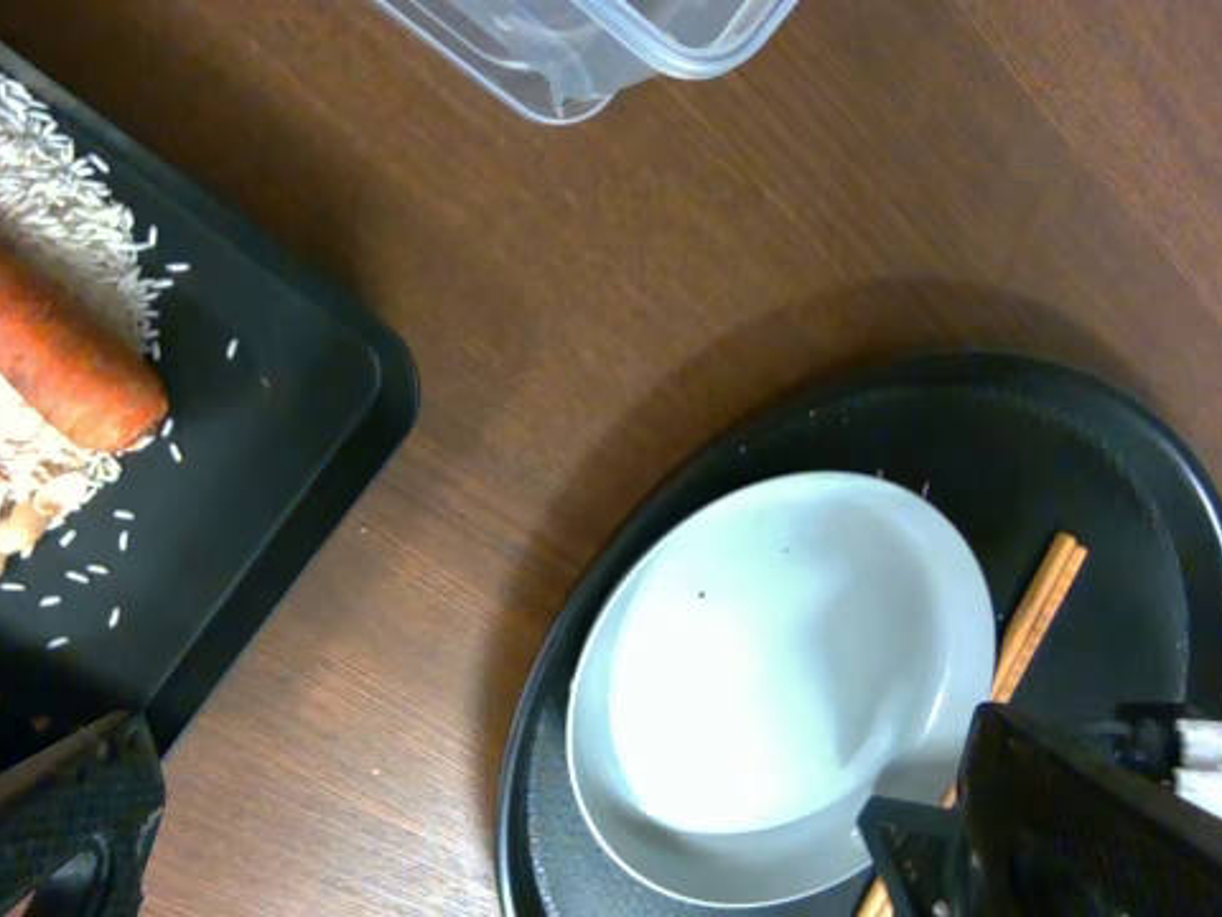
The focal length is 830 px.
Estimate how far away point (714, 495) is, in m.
0.317
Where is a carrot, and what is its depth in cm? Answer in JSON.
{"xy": [64, 360], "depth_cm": 22.5}
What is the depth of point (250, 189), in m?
0.260
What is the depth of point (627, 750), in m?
0.332
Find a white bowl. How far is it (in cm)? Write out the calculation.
Pixel: (782, 683)
Endpoints: (612, 857), (945, 523)
Size in the image = √((945 - 612)² + (857 - 523)²) = 472 px
True size ≈ 19.0 cm
Distance = focal length · true size / size in the image = 830 · 19.0 / 472 = 33.4 cm
